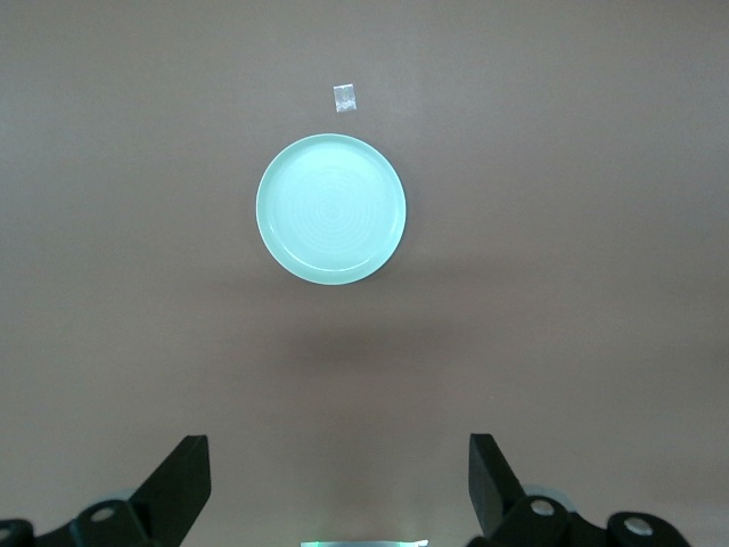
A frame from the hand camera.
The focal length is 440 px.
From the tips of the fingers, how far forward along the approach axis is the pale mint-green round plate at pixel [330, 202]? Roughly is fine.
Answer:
16 inches
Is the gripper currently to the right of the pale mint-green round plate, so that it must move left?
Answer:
yep
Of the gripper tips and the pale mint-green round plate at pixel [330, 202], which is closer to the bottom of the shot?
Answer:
the gripper tips
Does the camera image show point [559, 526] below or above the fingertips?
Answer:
below
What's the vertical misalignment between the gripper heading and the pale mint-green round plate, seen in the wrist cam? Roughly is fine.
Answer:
up: 5 inches
